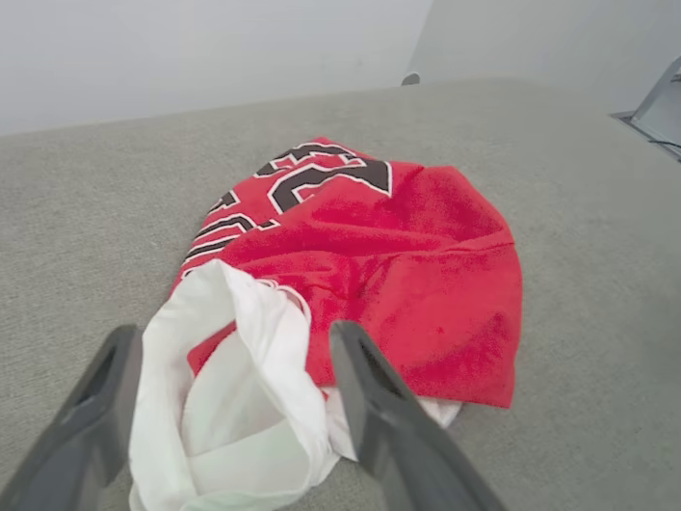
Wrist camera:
I want to know how far point (477,13) is from the camera. Reply in plain English.
=> Looks like 95.2 centimeters.
Is point (46,152) less than 70 centimeters from the camera? Reply YES or NO.
=> YES.
Need depth of point (169,291) from the camera. Reply in plain English.
=> It's about 28.5 centimeters away.
